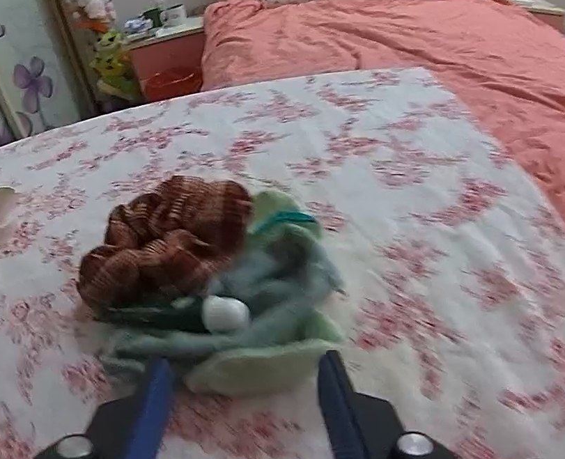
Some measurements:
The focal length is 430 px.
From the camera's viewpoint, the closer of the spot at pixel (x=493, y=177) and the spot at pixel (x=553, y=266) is the spot at pixel (x=553, y=266).
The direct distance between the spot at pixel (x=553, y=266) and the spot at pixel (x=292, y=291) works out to one hundred fifty millimetres.
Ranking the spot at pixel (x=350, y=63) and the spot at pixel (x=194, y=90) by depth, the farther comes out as the spot at pixel (x=194, y=90).
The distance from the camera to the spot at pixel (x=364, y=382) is one hundred seventy millimetres.
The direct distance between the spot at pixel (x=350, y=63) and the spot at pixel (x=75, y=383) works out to one thousand one hundred fifty millimetres.
